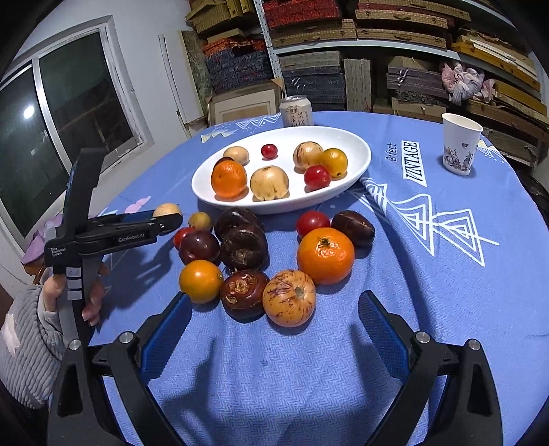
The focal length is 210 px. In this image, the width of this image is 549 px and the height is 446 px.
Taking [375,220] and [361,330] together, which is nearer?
[361,330]

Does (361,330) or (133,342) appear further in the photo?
(361,330)

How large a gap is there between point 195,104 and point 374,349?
1.785m

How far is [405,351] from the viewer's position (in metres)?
0.061

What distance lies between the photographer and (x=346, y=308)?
146 mm

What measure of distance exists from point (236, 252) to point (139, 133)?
147.9cm

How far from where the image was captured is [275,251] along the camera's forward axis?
202 mm

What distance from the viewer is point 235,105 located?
1.276 m

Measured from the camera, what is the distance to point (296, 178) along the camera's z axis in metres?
0.277

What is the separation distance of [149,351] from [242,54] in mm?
1773

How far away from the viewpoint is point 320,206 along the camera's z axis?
235mm

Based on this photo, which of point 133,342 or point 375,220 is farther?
point 375,220

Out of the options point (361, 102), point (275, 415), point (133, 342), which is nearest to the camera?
point (133, 342)

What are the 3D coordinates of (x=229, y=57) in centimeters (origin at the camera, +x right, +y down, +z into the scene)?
(-35.3, -133.4, 114.6)

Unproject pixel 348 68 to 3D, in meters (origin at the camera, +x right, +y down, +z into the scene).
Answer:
(0.432, -0.985, 0.916)

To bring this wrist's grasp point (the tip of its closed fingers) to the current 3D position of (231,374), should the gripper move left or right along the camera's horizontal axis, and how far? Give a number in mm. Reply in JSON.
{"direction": "left", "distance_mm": 33}

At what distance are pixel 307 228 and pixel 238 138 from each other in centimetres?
41.7

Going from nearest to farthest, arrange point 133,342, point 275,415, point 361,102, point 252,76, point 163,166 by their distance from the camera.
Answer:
1. point 133,342
2. point 275,415
3. point 163,166
4. point 361,102
5. point 252,76

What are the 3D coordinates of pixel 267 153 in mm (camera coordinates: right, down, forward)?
(-14, -131, 329)

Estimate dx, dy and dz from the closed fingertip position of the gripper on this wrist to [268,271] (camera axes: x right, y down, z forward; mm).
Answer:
(-7, -3, 57)

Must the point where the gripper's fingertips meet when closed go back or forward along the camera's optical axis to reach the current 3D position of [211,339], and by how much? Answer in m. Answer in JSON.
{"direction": "forward", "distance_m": 0.019}

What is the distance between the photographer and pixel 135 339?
0.062 metres

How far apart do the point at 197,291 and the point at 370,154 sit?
9.67 inches

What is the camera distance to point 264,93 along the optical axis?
1.154m

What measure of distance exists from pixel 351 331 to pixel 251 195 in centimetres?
19.9

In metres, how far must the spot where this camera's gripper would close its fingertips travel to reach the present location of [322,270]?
0.037

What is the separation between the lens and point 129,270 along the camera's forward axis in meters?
0.229
